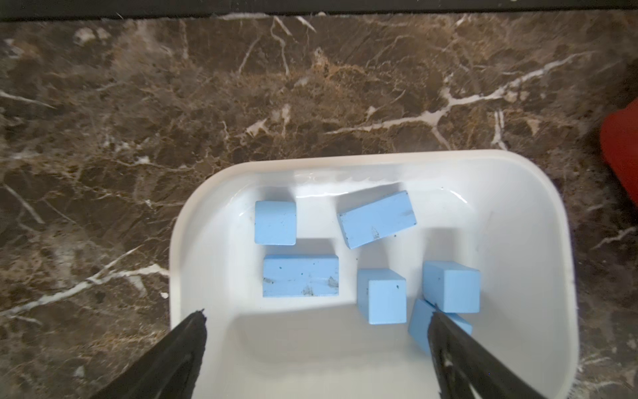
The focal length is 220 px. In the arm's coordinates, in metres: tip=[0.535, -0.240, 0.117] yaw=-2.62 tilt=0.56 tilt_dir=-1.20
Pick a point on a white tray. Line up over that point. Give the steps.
White tray: pixel (345, 160)
Going straight down, the gripper lands at: (307, 276)
Offset right in the picture ≈ 0.020 m
Offset up in the picture ≈ 0.074 m
Picture right, in the arm's axes = (cos(yaw), sin(yaw)) = (cos(-2.62), sin(-2.62)) = (-0.867, -0.498)
Picture up, in the arm's axes = (-sin(yaw), cos(yaw)) = (0.498, -0.867)
Move = offset right × picture right + offset up × picture up = 0.020 × (-0.867, -0.498) + 0.074 × (0.498, -0.867) = (0.020, -0.074) m
New position = tip + move = (0.535, -0.240) + (0.020, -0.074) = (0.555, -0.314) m
Distance to move = √(0.020² + (-0.074)²) = 0.077 m
Lined up to begin with (within 0.02 m)? 0.077 ≥ 0.02, so no
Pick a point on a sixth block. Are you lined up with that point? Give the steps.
Sixth block: pixel (418, 328)
Going straight down, the gripper lands at: (307, 276)
Offset right in the picture ≈ 0.092 m
Offset up in the picture ≈ -0.043 m
Picture right, in the arm's axes = (cos(yaw), sin(yaw)) = (cos(-2.62), sin(-2.62)) = (-0.867, -0.498)
Picture up, in the arm's axes = (-sin(yaw), cos(yaw)) = (0.498, -0.867)
Move = offset right × picture right + offset up × picture up = 0.092 × (-0.867, -0.498) + (-0.043) × (0.498, -0.867) = (-0.101, -0.009) m
New position = tip + move = (0.535, -0.240) + (-0.101, -0.009) = (0.434, -0.249) m
Distance to move = √((-0.101)² + (-0.009)²) = 0.101 m
Lined up (within 0.02 m)? 0.101 ≥ 0.02, so no
